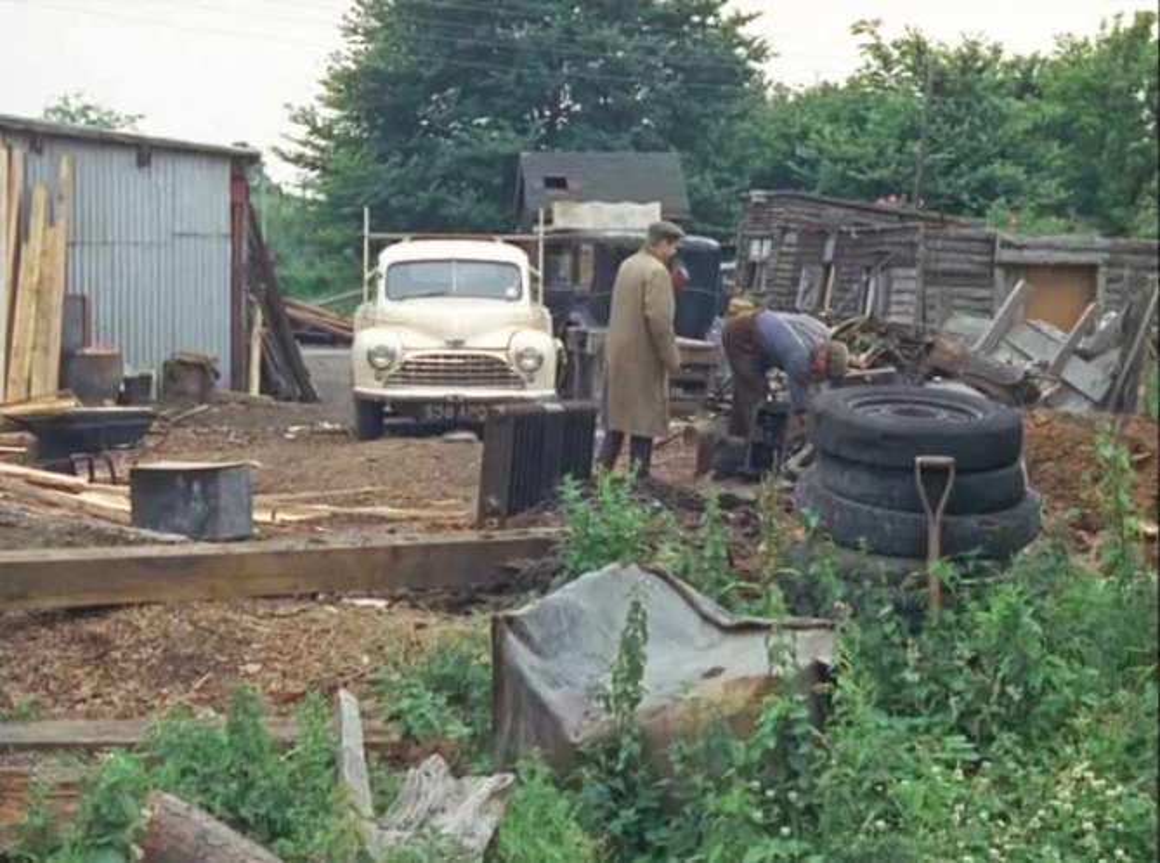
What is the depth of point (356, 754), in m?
5.367
